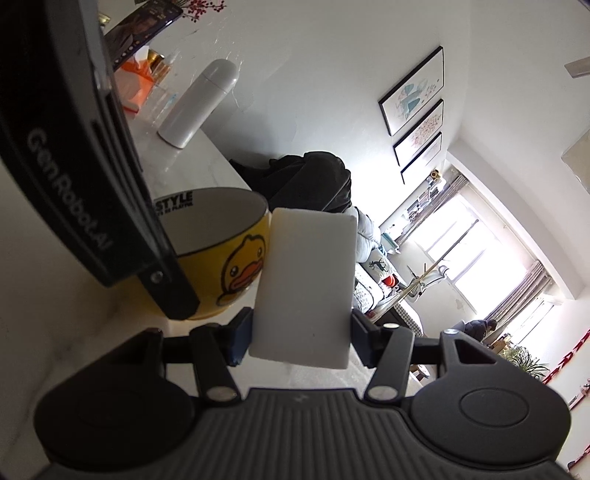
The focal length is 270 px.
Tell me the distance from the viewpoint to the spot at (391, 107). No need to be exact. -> 165 centimetres
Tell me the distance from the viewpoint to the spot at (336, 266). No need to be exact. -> 15 centimetres
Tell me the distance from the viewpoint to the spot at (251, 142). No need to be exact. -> 121 centimetres
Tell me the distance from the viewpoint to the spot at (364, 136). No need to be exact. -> 180 centimetres
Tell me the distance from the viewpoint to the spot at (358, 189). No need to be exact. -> 248 centimetres
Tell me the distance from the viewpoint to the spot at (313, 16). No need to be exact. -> 81 centimetres
